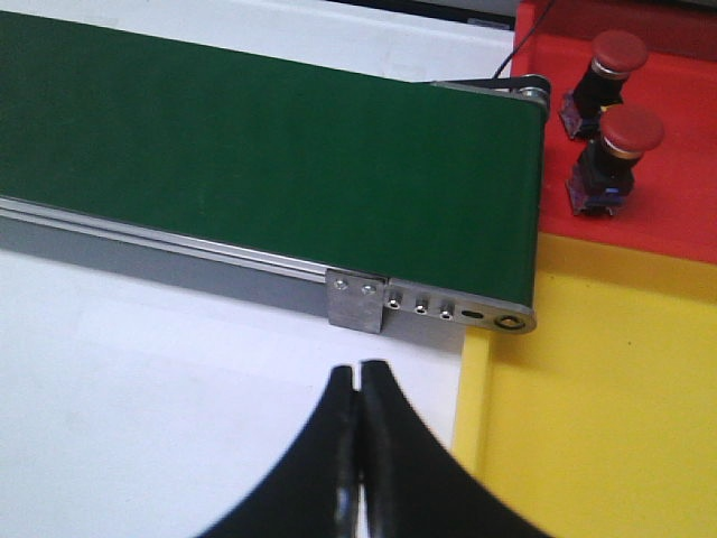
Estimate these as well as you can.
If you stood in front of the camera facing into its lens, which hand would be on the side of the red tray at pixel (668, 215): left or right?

left

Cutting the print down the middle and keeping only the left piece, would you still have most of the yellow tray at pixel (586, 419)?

no

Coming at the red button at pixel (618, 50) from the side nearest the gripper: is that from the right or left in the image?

left

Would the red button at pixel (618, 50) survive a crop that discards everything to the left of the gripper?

yes

